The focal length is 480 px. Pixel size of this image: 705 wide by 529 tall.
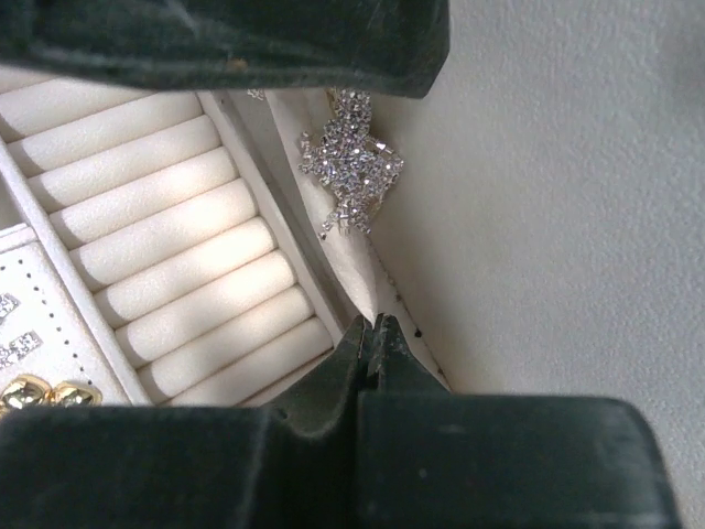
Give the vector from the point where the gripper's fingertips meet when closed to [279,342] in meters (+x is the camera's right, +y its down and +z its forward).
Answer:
(-0.031, 0.007, 0.016)

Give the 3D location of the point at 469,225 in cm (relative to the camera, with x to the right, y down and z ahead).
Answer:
(3.2, -1.1, 13.0)

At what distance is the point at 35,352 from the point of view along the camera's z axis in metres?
0.142

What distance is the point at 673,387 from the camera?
10.1 centimetres

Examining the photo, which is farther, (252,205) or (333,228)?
(252,205)

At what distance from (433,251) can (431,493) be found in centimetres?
11.9

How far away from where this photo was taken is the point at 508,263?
12.5cm

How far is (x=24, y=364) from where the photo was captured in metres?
0.140

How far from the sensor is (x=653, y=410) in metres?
0.107

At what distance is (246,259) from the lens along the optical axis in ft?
0.550

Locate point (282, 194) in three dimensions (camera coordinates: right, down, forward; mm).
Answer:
(-23, -24, 167)

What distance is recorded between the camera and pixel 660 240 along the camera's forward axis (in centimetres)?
9.1

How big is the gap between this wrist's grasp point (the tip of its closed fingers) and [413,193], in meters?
0.043

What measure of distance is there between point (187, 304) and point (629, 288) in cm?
12.9

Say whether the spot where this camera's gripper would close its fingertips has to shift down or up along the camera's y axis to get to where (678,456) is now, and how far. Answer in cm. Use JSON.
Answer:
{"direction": "down", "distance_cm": 2.7}

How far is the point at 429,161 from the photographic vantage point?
0.419ft

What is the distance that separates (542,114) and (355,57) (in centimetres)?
5.1

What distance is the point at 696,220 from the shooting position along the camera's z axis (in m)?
0.084

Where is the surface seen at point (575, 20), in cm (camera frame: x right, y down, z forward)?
(4.3, -4.7, 8.8)

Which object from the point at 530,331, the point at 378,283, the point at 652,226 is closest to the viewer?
the point at 652,226

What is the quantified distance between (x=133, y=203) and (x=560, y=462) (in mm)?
159

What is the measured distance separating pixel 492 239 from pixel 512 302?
0.019 meters

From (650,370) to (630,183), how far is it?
1.76 inches

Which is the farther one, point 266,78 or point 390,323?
point 390,323

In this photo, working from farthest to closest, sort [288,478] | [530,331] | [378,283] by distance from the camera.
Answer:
[378,283]
[530,331]
[288,478]

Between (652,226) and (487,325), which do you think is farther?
(487,325)

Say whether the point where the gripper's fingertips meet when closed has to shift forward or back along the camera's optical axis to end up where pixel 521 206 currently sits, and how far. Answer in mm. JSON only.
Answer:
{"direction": "back", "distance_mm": 34}
